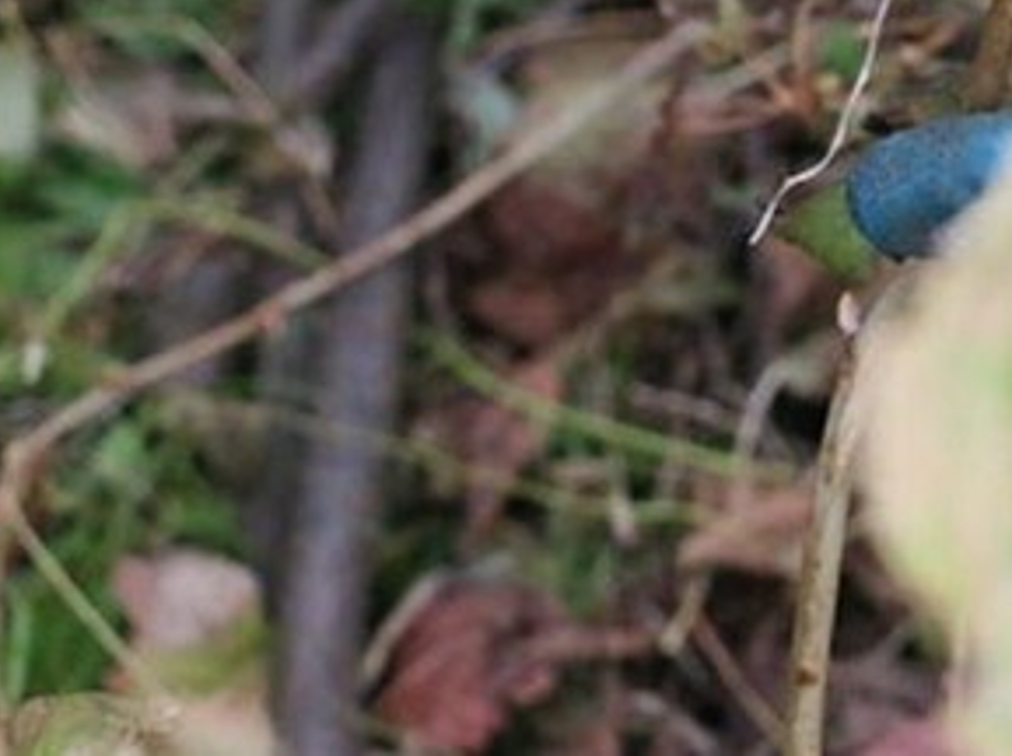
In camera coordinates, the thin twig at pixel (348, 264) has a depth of 1.26 m.
